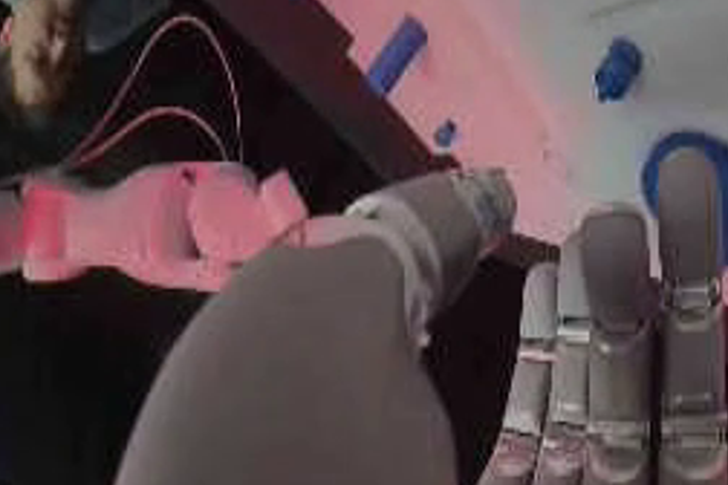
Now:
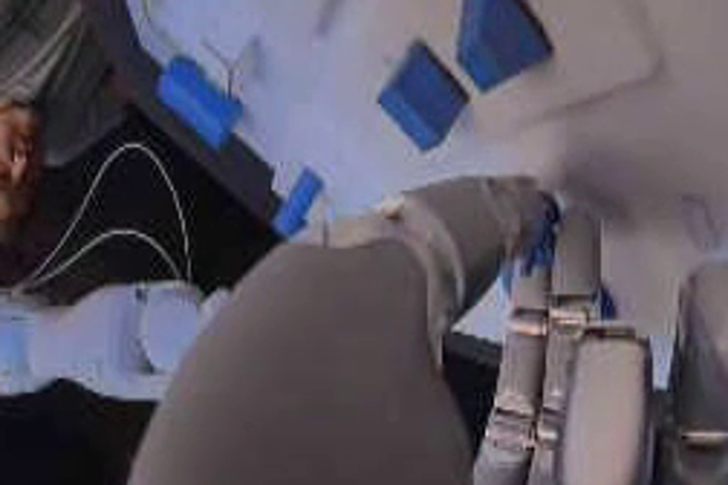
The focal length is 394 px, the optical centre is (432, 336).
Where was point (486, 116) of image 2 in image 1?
out of view
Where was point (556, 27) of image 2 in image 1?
out of view
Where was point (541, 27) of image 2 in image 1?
out of view
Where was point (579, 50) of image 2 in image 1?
out of view
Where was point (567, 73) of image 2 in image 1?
out of view
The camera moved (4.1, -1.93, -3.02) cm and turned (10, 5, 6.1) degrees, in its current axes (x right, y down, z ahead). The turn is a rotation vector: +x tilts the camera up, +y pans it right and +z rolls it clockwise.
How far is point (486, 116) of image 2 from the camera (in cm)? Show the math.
Same point in image 1: out of view, so can't triangulate
Depth by eye ≈ 11.8 cm
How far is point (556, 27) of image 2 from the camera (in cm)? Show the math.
Same point in image 1: out of view, so can't triangulate
Depth by eye ≈ 7.9 cm
